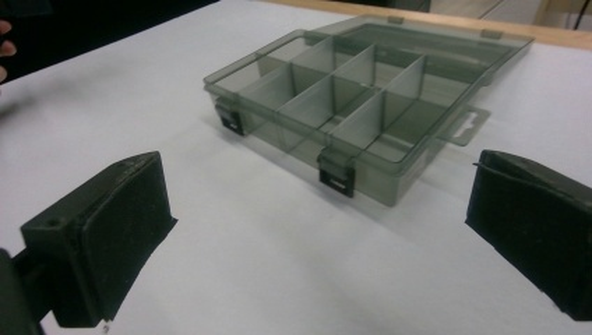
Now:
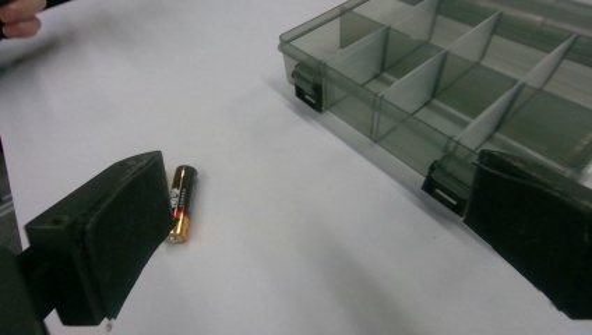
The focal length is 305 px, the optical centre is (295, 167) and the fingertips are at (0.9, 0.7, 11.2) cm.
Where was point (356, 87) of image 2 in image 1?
[260, 108]
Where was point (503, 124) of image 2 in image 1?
[387, 126]
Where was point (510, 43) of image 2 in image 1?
[391, 67]
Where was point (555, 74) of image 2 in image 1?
[424, 86]
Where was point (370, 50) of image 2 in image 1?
[279, 83]
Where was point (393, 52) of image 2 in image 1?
[300, 83]
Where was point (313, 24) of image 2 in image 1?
[233, 68]
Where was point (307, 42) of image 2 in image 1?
[231, 83]
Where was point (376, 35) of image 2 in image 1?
[280, 70]
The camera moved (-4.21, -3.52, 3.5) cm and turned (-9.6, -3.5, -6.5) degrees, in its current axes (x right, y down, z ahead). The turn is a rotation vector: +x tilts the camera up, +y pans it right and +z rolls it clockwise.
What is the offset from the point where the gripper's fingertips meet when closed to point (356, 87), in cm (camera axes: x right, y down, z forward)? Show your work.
Match in image 1: (260, 108)
Lens distortion: small
Without the rotation = (260, 108) rotated by (9.6, 3.5, 6.5) degrees = (288, 50)
Parallax in x = 288 − 356 = -68 px
Pixels from centre = 288 − 295 = -7 px
Depth = (focal length × move right − pixels from centre × move ahead) / parallax = (305 × (-4.21) − (-7) × 3.5) / (-68) = (-1284.05 − (-24.5)) / (-68) = -1259.55 / (-68) = 18.5 cm
Right of the camera = (x − centre x) × depth / focal length = (356 − 295) × 18.5 / 305 = 3.7 cm
Down from the camera = (y − centre y) × depth / focal length = (87 − 167) × 18.5 / 305 = -4.9 cm
Offset = (right, down, depth) − fingertips = (3.7, -4.9, 18.5) − (0.9, 0.7, 11.2) = (2.8, -5.6, 7.3) cm
If I closed now, would that point be between the fingertips? no
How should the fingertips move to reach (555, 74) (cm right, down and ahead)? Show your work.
Match in image 1: (424, 86)
Lens distortion: small
Without the rotation = (424, 86) rotated by (9.6, 3.5, 6.5) degrees = (467, 43)
Parallax in x = 467 − 555 = -88 px
Pixels from centre = 467 − 295 = 172 px
Depth = (focal length × move right − pixels from centre × move ahead) / parallax = (305 × (-4.21) − 172 × 3.5) / (-88) = (-1284.05 − 602) / (-88) = -1886.05 / (-88) = 21.4 cm
Right of the camera ≈ 18.4 cm
Down from the camera ≈ -6.6 cm
Offset = (right, down, depth) − fingertips = (18.4, -6.6, 21.4) − (0.9, 0.7, 11.2) = (17.5, -7.3, 10.2) cm
If I closed now, would that point be between the fingertips? no
